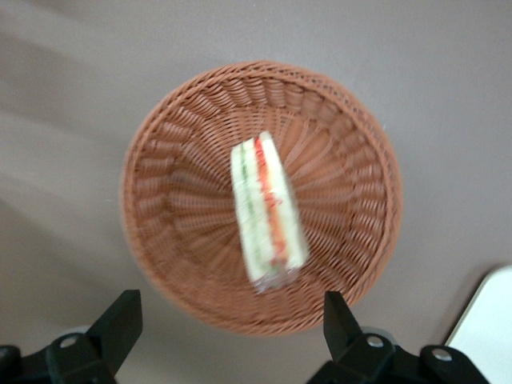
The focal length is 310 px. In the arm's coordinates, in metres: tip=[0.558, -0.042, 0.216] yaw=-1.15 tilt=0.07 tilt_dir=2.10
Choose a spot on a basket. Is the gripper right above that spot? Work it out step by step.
Basket: pixel (168, 145)
Where the gripper would land: (251, 238)
Error right in the image ≈ -0.098 m
Error up in the image ≈ 0.077 m
Image right, in the arm's axes = (cos(yaw), sin(yaw)) = (cos(-1.15), sin(-1.15)) = (0.408, -0.913)
Image up, in the arm's axes = (-sin(yaw), cos(yaw)) = (0.913, 0.408)
Move = error right × image right + error up × image up = -0.098 × (0.408, -0.913) + 0.077 × (0.913, 0.408) = (0.030, 0.121) m
New position = tip + move = (0.558, -0.042) + (0.030, 0.121) = (0.588, 0.079) m
Length of the move = √(0.030² + 0.121²) = 0.125 m
Lined up (within 0.02 m)? 0.125 ≥ 0.02, so no
